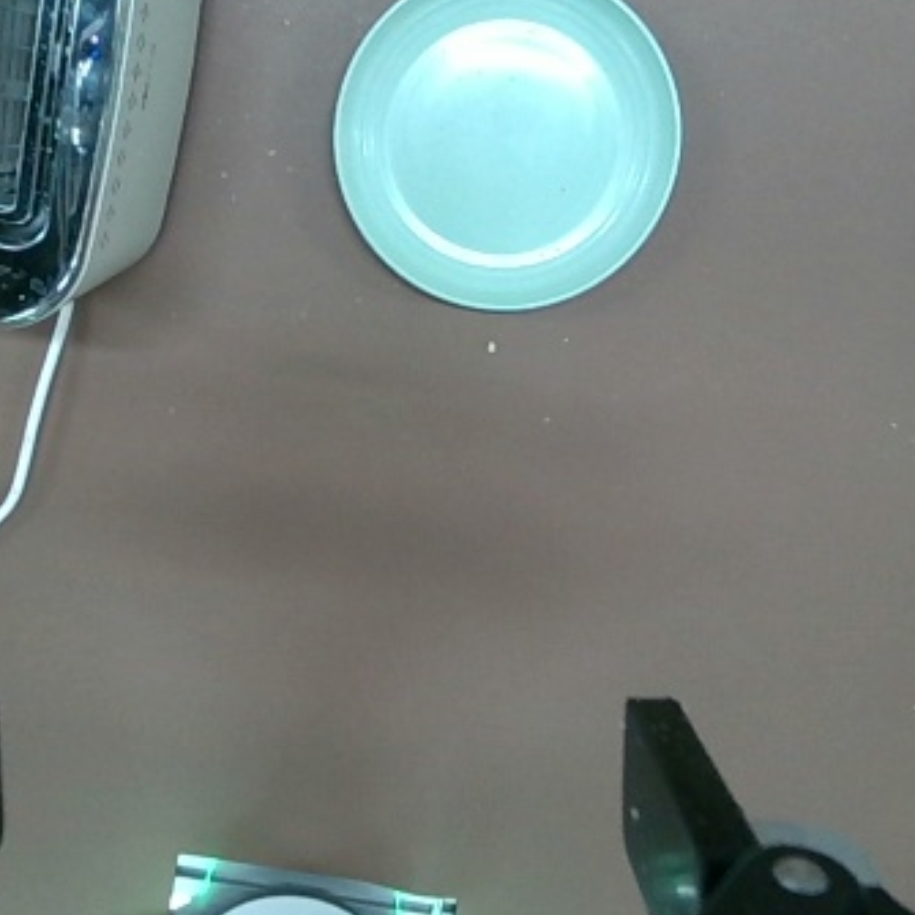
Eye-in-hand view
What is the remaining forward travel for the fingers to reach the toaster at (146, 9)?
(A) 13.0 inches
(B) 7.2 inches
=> A
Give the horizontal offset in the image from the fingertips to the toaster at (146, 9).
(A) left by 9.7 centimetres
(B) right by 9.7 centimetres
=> A
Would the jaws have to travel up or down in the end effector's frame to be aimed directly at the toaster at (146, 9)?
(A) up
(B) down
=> A
